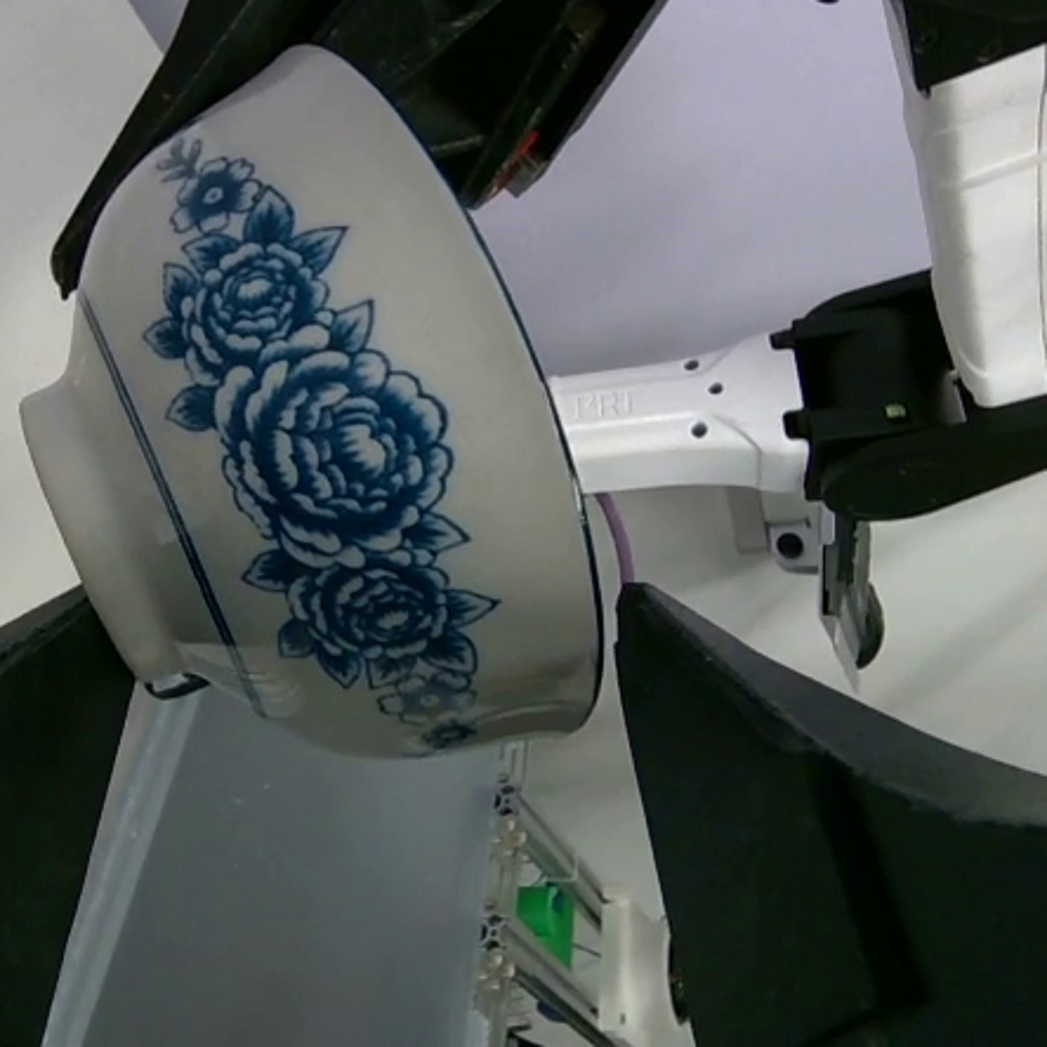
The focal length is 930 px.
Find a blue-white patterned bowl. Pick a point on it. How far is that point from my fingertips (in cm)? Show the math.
Where the fingertips would meet: pixel (377, 597), depth ≈ 14.9 cm
Blue-white patterned bowl: pixel (300, 446), depth ≈ 10.7 cm
Ahead = object depth − fingertip depth = 10.7 − 14.9 = -4.2 cm
Right of the fingertips ≈ -0.7 cm
Down from the fingertips ≈ -2.2 cm
Distance = √(ahead² + right² + down²) = √((-4.2)² + (-0.7)² + (-2.2)²) = 4.8 cm
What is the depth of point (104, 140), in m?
0.545
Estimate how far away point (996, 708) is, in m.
1.189
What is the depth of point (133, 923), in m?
0.453
